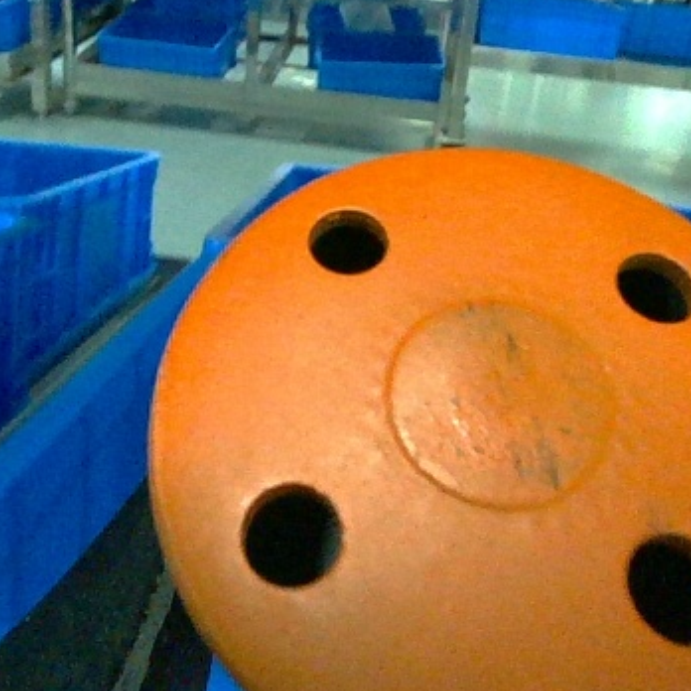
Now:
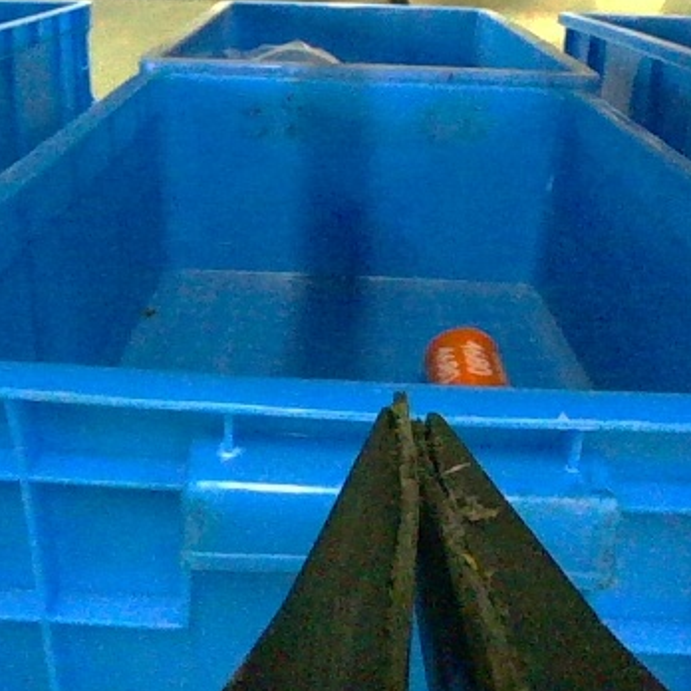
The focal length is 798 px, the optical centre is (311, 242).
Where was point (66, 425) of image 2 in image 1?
out of view
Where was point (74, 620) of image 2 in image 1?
out of view
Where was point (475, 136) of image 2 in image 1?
hidden
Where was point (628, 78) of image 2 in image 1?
hidden
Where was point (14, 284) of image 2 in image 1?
[71, 495]
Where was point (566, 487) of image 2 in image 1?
out of view
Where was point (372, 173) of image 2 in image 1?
hidden
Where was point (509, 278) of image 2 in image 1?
hidden
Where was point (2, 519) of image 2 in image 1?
out of view
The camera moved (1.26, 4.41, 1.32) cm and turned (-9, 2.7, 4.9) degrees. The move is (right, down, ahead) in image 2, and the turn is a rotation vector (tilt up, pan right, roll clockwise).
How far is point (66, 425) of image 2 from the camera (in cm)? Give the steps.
Match in image 1: out of view, so can't triangulate
Estimated depth ~ 19.5 cm
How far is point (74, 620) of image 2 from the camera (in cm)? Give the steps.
Match in image 1: out of view, so can't triangulate
Estimated depth ~ 21.2 cm
